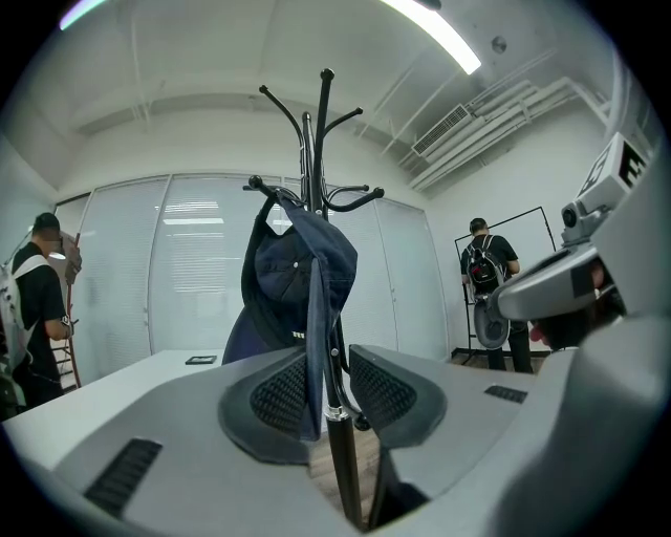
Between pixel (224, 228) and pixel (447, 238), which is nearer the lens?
pixel (224, 228)
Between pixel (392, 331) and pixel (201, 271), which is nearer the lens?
pixel (201, 271)
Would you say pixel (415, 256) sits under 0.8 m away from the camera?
no
